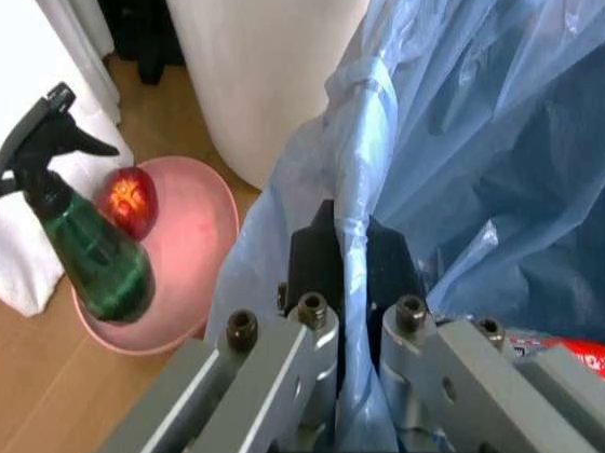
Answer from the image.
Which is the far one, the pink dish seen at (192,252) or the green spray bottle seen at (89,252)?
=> The pink dish is further.
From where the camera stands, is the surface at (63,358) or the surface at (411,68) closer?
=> That would be the surface at (411,68).
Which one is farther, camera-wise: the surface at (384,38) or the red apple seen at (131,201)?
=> My answer is the red apple seen at (131,201).
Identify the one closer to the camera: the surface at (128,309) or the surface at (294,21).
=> Should be the surface at (294,21).
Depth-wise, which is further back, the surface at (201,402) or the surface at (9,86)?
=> The surface at (9,86).
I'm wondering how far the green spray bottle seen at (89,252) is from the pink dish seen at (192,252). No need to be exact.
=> Around 5 inches, point to point.
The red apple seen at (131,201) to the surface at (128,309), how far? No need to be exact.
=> Around 4 inches.
